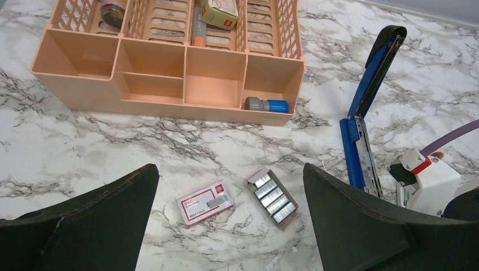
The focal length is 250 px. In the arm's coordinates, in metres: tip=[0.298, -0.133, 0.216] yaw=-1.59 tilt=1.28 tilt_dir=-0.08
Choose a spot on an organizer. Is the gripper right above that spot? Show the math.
Organizer: at (130, 70)
Spot straight below the gripper: (206, 208)
Offset right in the image ≈ -0.119 m
Offset up in the image ≈ 0.183 m
Image right, in the arm's axes = (cos(yaw), sin(yaw)) = (cos(-1.59), sin(-1.59)) = (-0.019, -1.000)
Image up, in the arm's axes = (-sin(yaw), cos(yaw)) = (1.000, -0.019)
Move = offset right × image right + offset up × image up = -0.119 × (-0.019, -1.000) + 0.183 × (1.000, -0.019) = (0.185, 0.116) m
New position = tip + move = (0.298, -0.133) + (0.185, 0.116) = (0.483, -0.017) m
Length of the move = √(0.185² + 0.116²) = 0.218 m
Lined up (within 0.02 m)? 0.218 ≥ 0.02, so no
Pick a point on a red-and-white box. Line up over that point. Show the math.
Red-and-white box: at (210, 200)
Spot straight below the gripper: (206, 208)
Offset right in the image ≈ 0.005 m
Offset up in the image ≈ 0.010 m
Image right, in the arm's axes = (cos(yaw), sin(yaw)) = (cos(-1.59), sin(-1.59)) = (-0.019, -1.000)
Image up, in the arm's axes = (-sin(yaw), cos(yaw)) = (1.000, -0.019)
Move = offset right × image right + offset up × image up = 0.005 × (-0.019, -1.000) + 0.010 × (1.000, -0.019) = (0.010, -0.005) m
New position = tip + move = (0.298, -0.133) + (0.010, -0.005) = (0.308, -0.138) m
Length of the move = √(0.010² + (-0.005)²) = 0.011 m
Lined up before moving (within 0.02 m)? 0.011 < 0.02, so yes
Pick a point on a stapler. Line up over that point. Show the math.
Stapler: at (391, 36)
Spot straight below the gripper: (206, 208)
Offset right in the image ≈ 0.224 m
Offset up in the image ≈ 0.209 m
Image right, in the arm's axes = (cos(yaw), sin(yaw)) = (cos(-1.59), sin(-1.59)) = (-0.019, -1.000)
Image up, in the arm's axes = (-sin(yaw), cos(yaw)) = (1.000, -0.019)
Move = offset right × image right + offset up × image up = 0.224 × (-0.019, -1.000) + 0.209 × (1.000, -0.019) = (0.205, -0.228) m
New position = tip + move = (0.298, -0.133) + (0.205, -0.228) = (0.503, -0.361) m
Length of the move = √(0.205² + (-0.228)²) = 0.307 m
Lined up before moving (within 0.02 m)? 0.307 ≥ 0.02, so no
